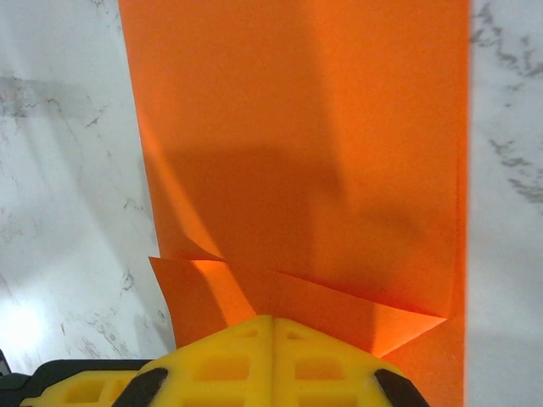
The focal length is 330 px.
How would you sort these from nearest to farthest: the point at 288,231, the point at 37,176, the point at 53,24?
1. the point at 288,231
2. the point at 53,24
3. the point at 37,176

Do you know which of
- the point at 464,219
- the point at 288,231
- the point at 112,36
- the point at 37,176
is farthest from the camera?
the point at 37,176

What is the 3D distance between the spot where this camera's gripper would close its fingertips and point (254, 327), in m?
0.013

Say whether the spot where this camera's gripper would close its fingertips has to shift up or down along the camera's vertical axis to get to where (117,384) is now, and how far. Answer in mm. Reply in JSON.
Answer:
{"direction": "down", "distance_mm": 21}

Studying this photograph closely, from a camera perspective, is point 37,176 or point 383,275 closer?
point 383,275

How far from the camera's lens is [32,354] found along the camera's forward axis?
0.293m

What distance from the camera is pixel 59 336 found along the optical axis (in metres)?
0.231

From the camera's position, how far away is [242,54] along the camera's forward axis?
83 millimetres

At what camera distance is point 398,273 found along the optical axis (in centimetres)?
6.9

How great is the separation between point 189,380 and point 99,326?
146 mm

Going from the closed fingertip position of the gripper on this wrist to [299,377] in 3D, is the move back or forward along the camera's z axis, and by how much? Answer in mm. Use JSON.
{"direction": "back", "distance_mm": 22}

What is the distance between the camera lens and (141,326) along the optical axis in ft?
0.485

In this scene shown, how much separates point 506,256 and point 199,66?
3.38 inches

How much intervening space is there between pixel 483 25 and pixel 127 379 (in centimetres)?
13.0

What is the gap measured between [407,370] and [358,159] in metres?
0.046

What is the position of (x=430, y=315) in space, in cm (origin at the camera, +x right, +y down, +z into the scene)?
(3.2, 2.2, 6.6)

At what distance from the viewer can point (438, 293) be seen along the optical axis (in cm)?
6.4

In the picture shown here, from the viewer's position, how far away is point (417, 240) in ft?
0.213

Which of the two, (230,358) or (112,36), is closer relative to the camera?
(230,358)

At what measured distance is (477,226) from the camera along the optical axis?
0.192 feet

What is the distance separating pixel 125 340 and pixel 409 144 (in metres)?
0.159

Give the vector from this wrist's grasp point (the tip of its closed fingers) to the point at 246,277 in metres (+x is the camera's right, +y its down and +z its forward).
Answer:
(-0.008, -0.015, 0.005)

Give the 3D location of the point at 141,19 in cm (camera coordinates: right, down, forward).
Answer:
(-4.2, -6.1, 10.8)

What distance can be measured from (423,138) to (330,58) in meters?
0.025

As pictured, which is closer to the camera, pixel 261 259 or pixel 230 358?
pixel 230 358

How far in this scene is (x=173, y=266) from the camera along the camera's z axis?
120 mm

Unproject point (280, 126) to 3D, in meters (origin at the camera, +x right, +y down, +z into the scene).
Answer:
(0.002, -0.019, 0.080)
